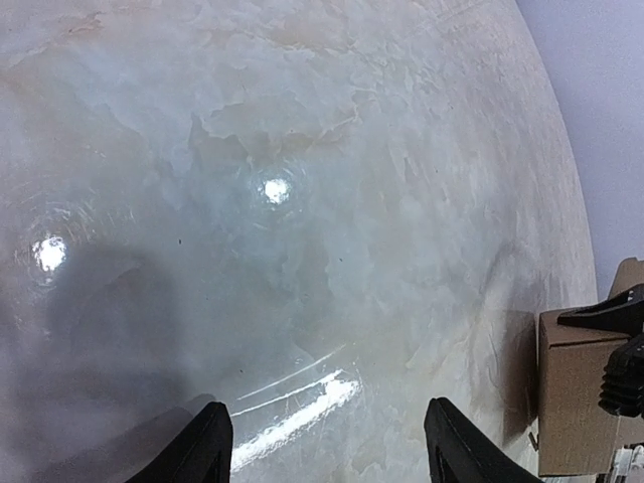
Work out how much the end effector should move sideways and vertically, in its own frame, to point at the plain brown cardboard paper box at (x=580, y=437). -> right by 7.3 inches; down by 4.7 inches
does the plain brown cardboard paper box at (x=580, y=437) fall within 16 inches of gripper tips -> yep
